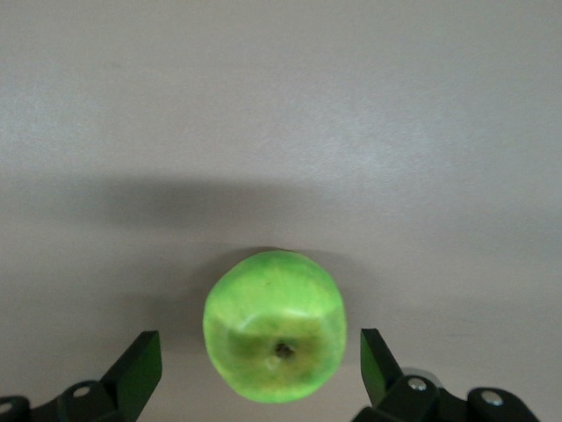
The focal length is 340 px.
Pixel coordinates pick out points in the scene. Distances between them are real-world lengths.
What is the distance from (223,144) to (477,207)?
16.7cm

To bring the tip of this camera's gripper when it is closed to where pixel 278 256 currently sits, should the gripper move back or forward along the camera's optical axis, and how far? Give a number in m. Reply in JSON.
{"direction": "forward", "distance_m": 0.031}

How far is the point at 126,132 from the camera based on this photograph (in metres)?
0.213

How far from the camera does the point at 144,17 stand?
0.204 metres

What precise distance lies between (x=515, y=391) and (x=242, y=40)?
0.295 m

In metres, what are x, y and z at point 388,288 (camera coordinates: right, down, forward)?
(0.070, 0.050, 0.224)

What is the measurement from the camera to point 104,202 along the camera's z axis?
0.715 ft

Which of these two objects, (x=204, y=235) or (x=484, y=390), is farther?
(x=204, y=235)

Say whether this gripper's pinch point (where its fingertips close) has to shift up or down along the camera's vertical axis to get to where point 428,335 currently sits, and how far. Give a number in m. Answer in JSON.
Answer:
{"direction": "down", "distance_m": 0.023}

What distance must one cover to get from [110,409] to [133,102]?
6.90 inches

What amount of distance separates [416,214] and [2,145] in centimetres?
26.8

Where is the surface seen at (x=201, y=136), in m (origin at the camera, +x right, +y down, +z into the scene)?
(-0.051, -0.047, 0.213)

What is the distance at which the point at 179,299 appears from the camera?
0.740ft

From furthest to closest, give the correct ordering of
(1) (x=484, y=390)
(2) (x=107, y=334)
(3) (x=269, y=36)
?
(2) (x=107, y=334) → (3) (x=269, y=36) → (1) (x=484, y=390)

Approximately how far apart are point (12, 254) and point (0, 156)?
0.064 metres

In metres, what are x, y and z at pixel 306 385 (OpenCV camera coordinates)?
(0.011, 0.083, 0.162)

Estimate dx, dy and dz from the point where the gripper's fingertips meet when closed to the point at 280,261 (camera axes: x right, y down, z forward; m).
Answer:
(0.009, -0.033, 0.022)

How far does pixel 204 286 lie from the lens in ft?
0.736

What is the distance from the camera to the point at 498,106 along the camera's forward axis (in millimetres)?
210

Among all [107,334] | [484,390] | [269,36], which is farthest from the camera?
[107,334]

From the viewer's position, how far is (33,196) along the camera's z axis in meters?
0.218

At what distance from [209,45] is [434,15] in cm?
13.7

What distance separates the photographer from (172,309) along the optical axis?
0.226 metres

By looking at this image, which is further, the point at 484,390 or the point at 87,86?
the point at 87,86

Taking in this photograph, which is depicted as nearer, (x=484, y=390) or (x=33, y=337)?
(x=484, y=390)

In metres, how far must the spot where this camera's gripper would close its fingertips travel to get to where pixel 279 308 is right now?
0.017

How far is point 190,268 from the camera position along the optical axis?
223 mm
